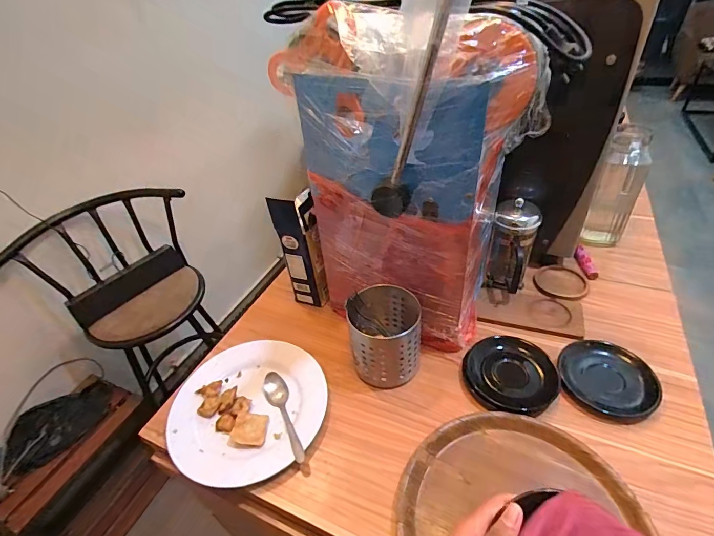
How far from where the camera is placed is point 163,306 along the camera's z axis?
1.334 meters

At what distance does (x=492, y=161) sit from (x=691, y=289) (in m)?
2.433

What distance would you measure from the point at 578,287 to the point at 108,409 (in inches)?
60.86

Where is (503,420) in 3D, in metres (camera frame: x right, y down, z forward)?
(0.216, 0.225, 0.556)

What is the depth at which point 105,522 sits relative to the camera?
1.490 m

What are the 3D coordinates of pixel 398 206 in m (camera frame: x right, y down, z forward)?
(0.060, -0.087, 0.538)

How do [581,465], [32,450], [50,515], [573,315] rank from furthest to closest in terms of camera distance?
1. [50,515]
2. [32,450]
3. [573,315]
4. [581,465]

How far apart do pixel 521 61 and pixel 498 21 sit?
1.87 inches

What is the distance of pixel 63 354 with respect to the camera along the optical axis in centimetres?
136.0

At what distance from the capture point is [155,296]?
1321 millimetres

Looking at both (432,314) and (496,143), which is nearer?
(496,143)

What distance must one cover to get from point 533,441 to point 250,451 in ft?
1.369

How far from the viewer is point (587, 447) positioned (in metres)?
0.515

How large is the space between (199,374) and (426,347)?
0.406 meters

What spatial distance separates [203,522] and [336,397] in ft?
4.178

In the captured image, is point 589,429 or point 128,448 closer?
point 589,429

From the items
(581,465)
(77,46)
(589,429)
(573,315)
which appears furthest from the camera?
(77,46)

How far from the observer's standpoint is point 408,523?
18.53 inches

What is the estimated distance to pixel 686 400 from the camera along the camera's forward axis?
1.862 ft

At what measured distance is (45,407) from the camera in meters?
1.394

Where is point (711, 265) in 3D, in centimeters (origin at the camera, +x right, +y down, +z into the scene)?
(202.1, -1.6, 214.9)

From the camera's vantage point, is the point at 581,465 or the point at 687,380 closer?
the point at 581,465

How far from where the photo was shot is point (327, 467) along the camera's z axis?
1.826 ft
